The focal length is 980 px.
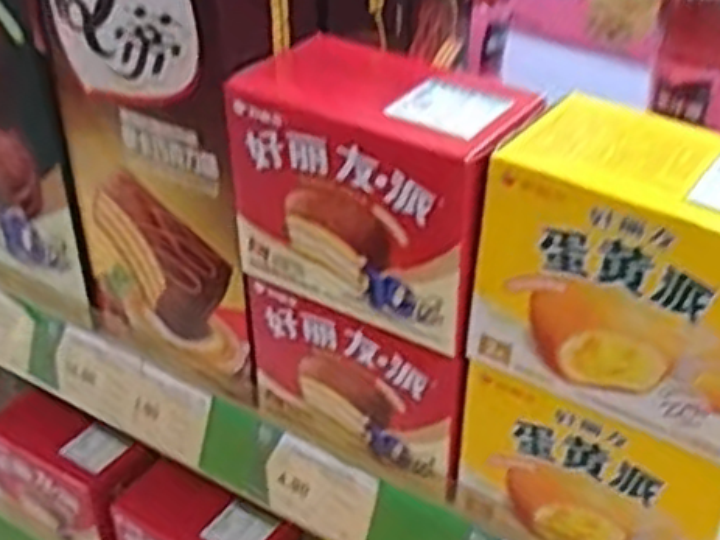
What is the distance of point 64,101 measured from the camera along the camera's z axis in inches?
17.77

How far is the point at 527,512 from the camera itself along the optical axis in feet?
1.30

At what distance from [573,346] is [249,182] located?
0.467ft

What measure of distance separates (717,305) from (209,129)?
0.680 feet

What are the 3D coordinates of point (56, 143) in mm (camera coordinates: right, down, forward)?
(-140, -58, 470)

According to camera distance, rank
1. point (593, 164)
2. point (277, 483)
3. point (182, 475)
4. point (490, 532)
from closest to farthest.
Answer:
point (593, 164) < point (490, 532) < point (277, 483) < point (182, 475)

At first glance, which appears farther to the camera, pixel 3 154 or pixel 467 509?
pixel 3 154

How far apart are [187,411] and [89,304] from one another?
0.256 ft

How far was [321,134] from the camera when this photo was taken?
1.181ft

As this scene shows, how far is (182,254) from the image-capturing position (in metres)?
0.45

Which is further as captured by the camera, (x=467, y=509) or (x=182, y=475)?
(x=182, y=475)

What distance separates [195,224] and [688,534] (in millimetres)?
239

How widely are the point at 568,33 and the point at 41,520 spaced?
1.854ft

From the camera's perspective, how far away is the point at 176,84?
395mm

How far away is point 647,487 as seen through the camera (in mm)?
352

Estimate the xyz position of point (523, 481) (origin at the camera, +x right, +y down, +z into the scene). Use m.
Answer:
(0.066, 0.085, 0.388)

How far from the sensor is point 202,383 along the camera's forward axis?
1.594 feet

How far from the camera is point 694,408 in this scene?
32.2 centimetres

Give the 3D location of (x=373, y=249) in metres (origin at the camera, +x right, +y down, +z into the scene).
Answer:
(0.006, -0.007, 0.368)

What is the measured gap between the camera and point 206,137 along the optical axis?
1.311ft

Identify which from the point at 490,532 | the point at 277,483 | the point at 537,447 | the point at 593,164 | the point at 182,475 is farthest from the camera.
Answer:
the point at 182,475

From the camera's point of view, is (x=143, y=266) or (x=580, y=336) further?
(x=143, y=266)

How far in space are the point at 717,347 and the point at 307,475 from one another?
0.715ft
